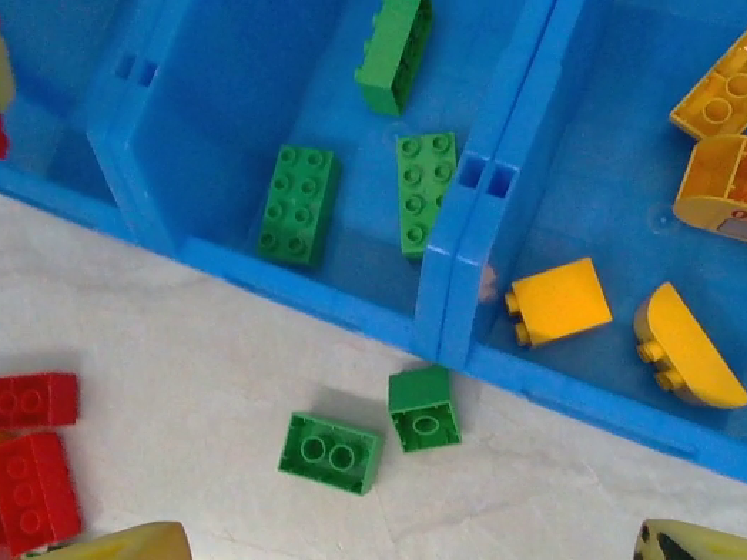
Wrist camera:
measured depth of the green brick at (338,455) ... 11.5 inches
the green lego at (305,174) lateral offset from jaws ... 2.2 inches to the left
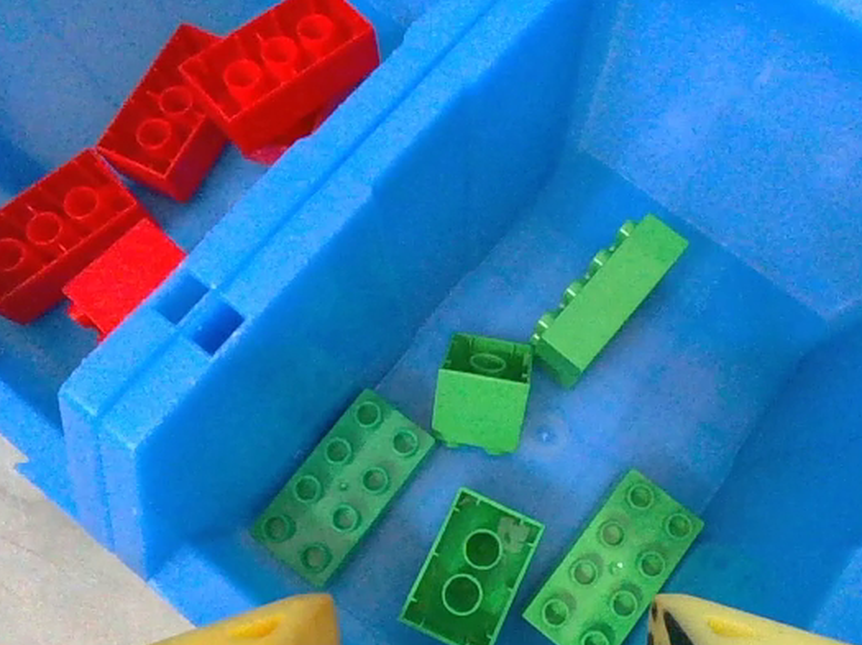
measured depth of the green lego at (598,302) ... 8.9 inches
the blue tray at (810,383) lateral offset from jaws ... 4.5 inches to the right
